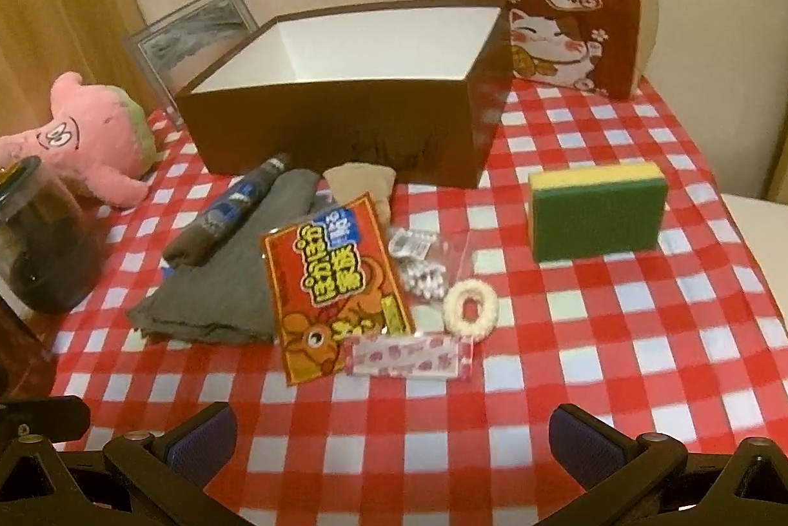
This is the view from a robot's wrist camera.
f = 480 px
Estimate how far the pink plush pig at (98,141) lies from the brown box at (399,85) in the physical scene. I need it in cm.
40 cm

Give me the range from the camera to the green-yellow sponge. I need it in cm.
35 cm

Is it the brown box at (399,85) or the pink plush pig that's closer to the camera?
the brown box

Tell me if the white scrunchie would slide into a 9.7 cm opening without touching the sides.
yes

